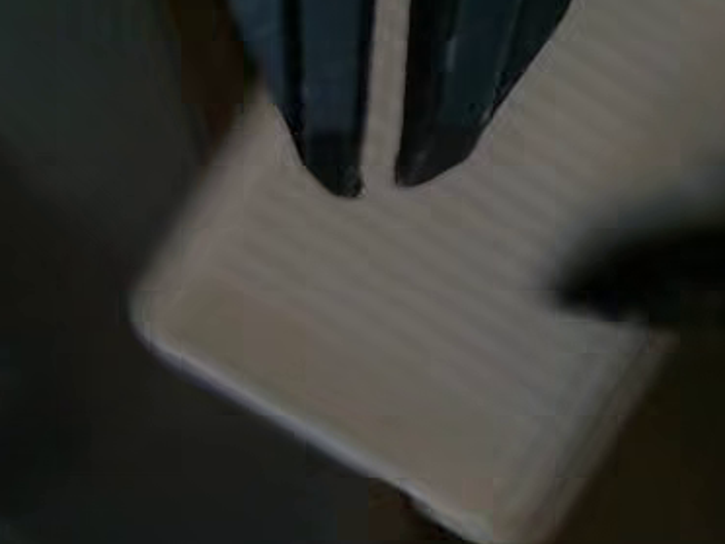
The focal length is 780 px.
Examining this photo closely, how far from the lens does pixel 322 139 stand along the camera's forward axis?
0.281 ft

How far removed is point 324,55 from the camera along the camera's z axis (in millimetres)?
77

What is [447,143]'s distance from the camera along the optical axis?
3.52 inches

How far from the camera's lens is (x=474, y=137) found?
0.09 meters

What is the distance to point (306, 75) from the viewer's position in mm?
78

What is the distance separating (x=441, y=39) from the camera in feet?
0.26

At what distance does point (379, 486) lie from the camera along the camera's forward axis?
0.37 metres

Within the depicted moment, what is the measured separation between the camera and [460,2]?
0.246ft
